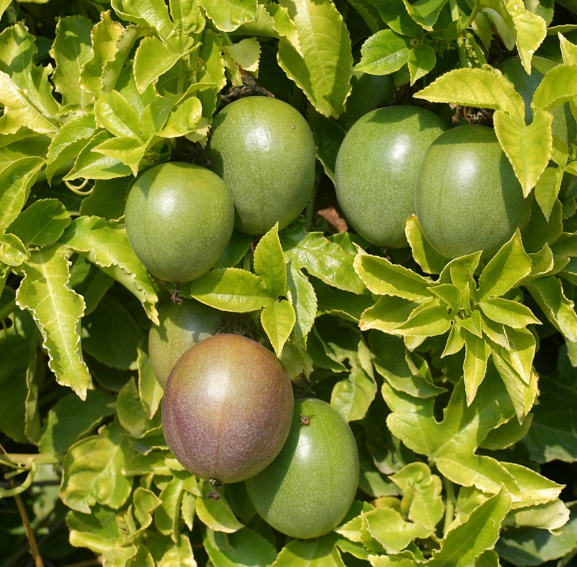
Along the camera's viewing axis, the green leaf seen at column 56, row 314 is 0.39 meters out.
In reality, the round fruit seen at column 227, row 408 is 0.05 meters wide.
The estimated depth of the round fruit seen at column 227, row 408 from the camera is 0.37 meters.
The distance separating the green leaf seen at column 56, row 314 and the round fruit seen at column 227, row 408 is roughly 0.09 meters.
